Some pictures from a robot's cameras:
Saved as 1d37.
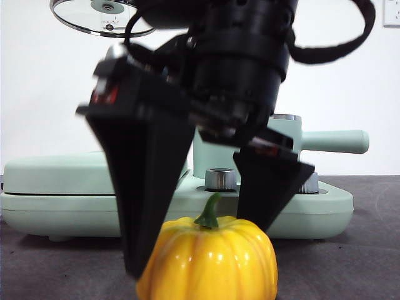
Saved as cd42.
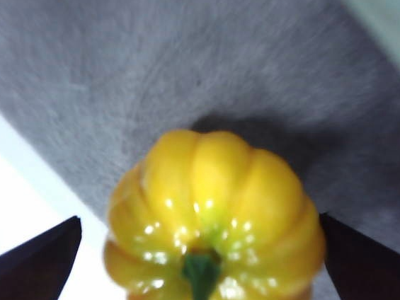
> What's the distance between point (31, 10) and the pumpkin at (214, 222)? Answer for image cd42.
~130mm
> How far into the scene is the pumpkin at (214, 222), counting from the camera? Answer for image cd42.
~94mm
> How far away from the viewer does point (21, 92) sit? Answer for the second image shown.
~159mm
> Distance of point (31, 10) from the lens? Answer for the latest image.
~147mm
